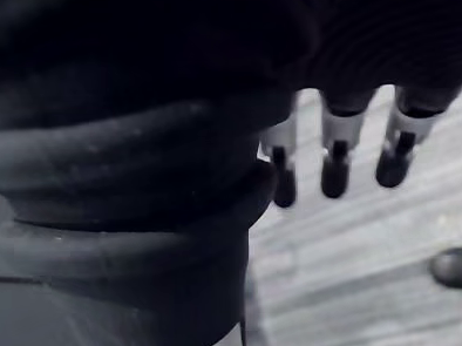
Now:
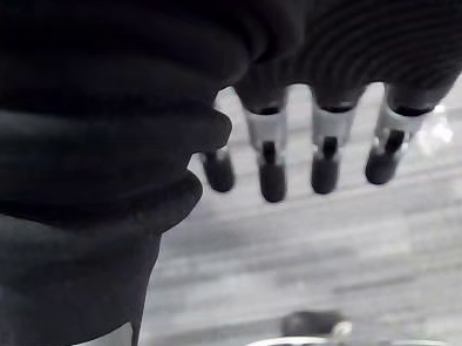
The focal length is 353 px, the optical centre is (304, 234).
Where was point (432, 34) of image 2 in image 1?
on the gripper
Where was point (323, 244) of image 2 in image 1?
out of view
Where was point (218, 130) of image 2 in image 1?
on the gripper
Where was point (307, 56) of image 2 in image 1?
on the gripper
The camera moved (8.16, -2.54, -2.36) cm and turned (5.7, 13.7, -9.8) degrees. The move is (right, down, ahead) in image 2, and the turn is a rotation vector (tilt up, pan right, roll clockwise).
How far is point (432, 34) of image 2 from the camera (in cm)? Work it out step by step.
Match in image 1: it moves with the camera, so can't triangulate
Estimated depth ≈ 6.9 cm
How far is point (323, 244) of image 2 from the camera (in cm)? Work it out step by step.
Match in image 1: out of view, so can't triangulate
Estimated depth ≈ 61.1 cm
